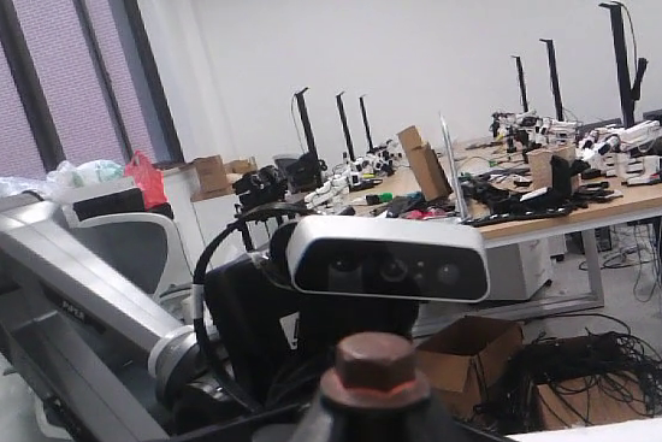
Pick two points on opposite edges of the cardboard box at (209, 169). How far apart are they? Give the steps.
Real size ~ 26.0 cm
Opposite edges: (206, 158), (215, 191)
Size in the image = sqrt((215 - 206)**2 + (191 - 158)**2) = 34 px
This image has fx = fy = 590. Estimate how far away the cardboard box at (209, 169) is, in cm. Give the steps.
Distance = focal length * real size / size in the image = 590 * 26.0 / 34 = 451.2 cm
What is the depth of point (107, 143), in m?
3.939
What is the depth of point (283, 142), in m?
4.894
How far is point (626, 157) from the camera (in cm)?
187.5
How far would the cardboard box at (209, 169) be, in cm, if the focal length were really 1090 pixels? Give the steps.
Distance = focal length * real size / size in the image = 1090 * 26.0 / 34 = 833.5 cm
